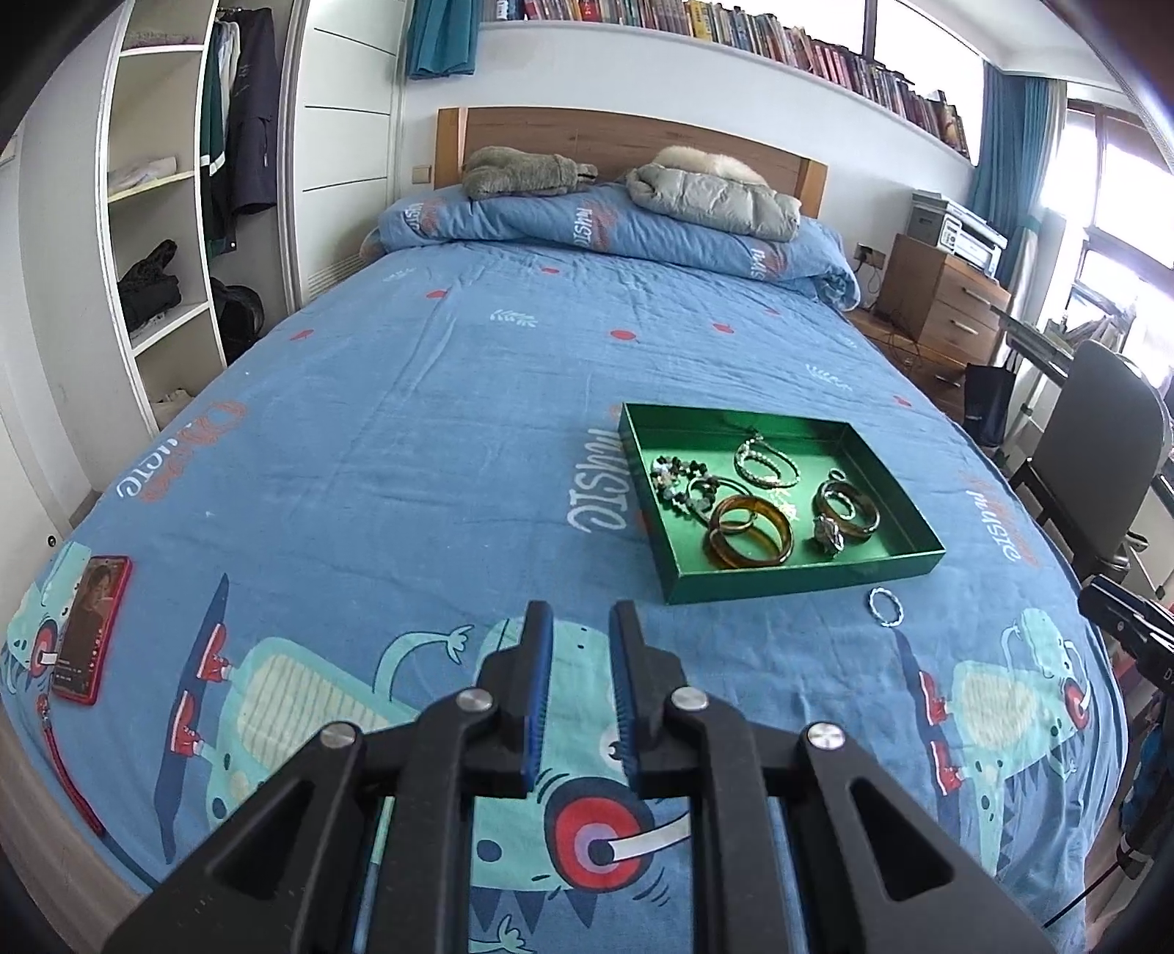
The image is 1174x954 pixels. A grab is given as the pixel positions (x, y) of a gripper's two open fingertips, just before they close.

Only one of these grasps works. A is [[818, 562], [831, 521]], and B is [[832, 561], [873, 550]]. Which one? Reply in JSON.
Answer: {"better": "A", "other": "slips"}

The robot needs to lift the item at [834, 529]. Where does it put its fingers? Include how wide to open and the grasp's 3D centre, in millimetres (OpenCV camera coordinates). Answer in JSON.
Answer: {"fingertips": [[805, 544], [848, 534]], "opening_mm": 58, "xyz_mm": [224, 41, 366]}

